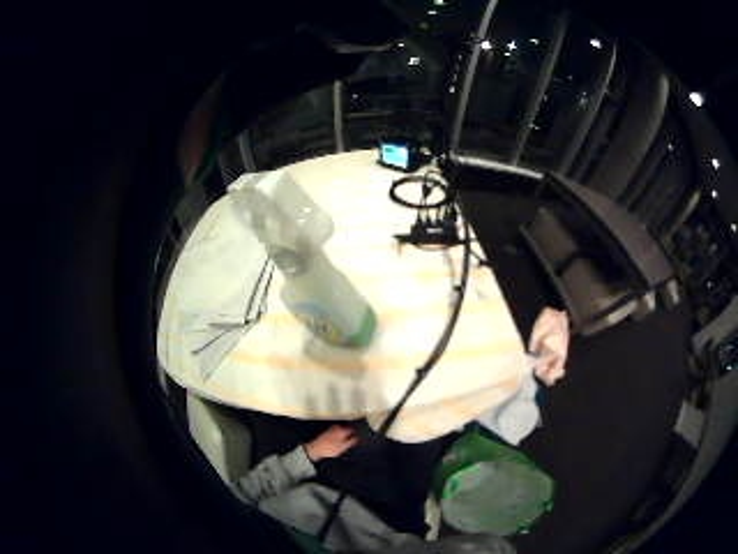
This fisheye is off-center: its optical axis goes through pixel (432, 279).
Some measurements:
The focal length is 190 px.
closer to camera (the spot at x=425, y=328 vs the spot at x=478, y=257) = spot at x=425, y=328
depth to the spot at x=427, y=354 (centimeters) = 23.5
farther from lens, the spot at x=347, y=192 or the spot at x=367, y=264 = spot at x=347, y=192
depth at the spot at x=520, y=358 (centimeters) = 24.4
